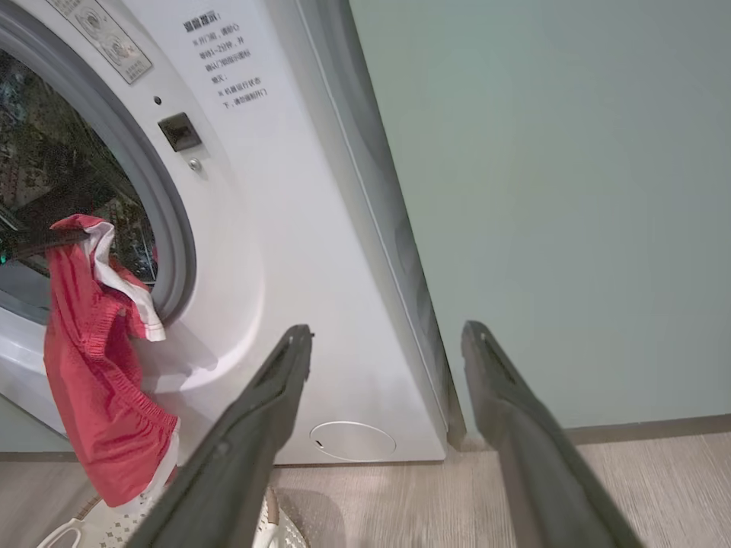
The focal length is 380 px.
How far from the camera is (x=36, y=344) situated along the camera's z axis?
17.89 inches

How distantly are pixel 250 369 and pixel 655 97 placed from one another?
402 millimetres

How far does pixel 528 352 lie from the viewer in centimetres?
33.3

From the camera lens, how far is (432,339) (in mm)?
369

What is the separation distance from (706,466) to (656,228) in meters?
0.359

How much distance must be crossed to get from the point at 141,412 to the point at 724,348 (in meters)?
0.553

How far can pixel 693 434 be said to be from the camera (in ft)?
1.402

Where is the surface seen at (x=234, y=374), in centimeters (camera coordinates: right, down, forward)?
(-14.1, 10.9, 40.8)

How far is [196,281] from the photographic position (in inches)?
13.93

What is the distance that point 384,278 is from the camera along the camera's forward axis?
0.303m

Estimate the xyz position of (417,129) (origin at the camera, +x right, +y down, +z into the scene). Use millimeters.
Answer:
(32, -86, 222)

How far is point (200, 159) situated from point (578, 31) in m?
0.246

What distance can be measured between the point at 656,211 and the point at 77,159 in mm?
761

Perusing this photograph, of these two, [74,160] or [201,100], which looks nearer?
[201,100]

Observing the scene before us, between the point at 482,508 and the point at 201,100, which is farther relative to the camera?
the point at 482,508

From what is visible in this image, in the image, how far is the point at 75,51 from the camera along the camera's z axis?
9.16 inches

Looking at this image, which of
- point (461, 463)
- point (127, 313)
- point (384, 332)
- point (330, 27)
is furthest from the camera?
point (461, 463)

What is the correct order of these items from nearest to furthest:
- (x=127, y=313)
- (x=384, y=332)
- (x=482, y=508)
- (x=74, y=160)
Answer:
1. (x=384, y=332)
2. (x=127, y=313)
3. (x=482, y=508)
4. (x=74, y=160)

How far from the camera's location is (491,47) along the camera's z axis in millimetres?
190

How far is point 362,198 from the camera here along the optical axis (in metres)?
0.264

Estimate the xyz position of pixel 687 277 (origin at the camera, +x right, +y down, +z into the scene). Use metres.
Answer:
(0.242, 0.003, 0.261)

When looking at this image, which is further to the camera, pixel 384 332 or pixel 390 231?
pixel 384 332

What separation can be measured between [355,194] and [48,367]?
1.107ft
